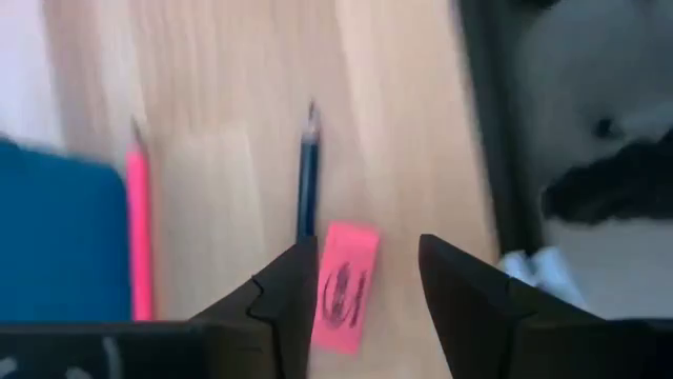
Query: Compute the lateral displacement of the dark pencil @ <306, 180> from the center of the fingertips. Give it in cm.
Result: Left: 2.4 cm.
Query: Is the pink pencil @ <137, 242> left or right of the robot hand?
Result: Left.
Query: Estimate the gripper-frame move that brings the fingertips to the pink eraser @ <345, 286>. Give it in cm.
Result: Left: 0.8 cm / down: 3.0 cm / forward: 2.4 cm.
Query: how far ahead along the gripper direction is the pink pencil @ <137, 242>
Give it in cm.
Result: 3.9 cm.
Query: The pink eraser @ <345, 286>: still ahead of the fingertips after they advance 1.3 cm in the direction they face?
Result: Yes.
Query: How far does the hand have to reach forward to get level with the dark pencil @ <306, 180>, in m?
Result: 0.039 m.
